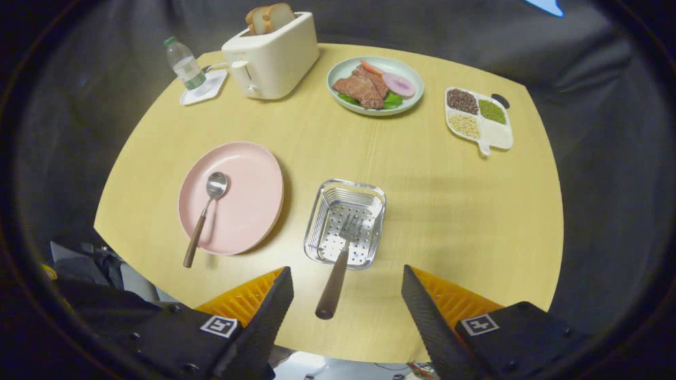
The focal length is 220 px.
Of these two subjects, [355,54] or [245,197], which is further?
[355,54]

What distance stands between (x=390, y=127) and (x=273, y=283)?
14.71 inches

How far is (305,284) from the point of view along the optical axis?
0.30m

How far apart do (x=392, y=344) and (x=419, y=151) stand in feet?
1.25

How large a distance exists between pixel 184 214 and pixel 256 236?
0.501ft

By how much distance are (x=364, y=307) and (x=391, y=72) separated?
543mm

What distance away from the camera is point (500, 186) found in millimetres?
343

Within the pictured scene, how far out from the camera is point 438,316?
0.08 m

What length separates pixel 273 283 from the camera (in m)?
0.12

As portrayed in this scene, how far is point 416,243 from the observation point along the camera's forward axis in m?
0.32

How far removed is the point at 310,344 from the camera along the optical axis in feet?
0.85

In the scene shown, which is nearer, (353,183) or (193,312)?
(193,312)

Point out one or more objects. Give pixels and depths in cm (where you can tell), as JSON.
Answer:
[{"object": "wire cutlery holder", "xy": [366, 238]}, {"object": "fork", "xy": [338, 264], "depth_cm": 21.6}, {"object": "spoon", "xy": [206, 210], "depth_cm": 33.5}, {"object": "pink plate", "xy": [246, 196], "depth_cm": 35.6}, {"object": "bench", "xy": [458, 216], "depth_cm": 32.9}]

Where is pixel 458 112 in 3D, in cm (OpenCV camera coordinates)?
(24.3, -18.1, 38.3)

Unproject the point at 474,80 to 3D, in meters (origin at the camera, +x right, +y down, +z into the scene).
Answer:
(0.358, -0.334, 0.447)

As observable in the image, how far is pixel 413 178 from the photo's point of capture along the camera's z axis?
1.178 feet

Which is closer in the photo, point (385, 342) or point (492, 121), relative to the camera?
point (385, 342)

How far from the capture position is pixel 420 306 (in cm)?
10.1
